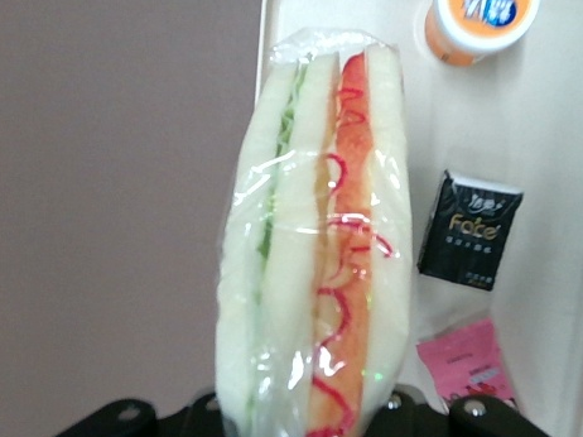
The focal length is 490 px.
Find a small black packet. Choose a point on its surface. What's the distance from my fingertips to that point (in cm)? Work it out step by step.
Where the fingertips would meet: pixel (318, 360), depth: about 15.5 cm
Small black packet: pixel (473, 210), depth: about 31.9 cm
Forward = object depth - fingertip depth = 31.9 - 15.5 = 16.4 cm
Right of the fingertips: about 9.2 cm
Down from the fingertips: about -4.2 cm
Distance = sqrt(forward^2 + right^2 + down^2) = sqrt(16.4^2 + 9.2^2 + (-4.2)^2) = 19.3 cm
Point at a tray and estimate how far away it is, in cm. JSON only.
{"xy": [540, 119], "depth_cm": 33.8}
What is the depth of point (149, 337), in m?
0.377
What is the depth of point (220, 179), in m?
0.358
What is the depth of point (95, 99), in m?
0.355
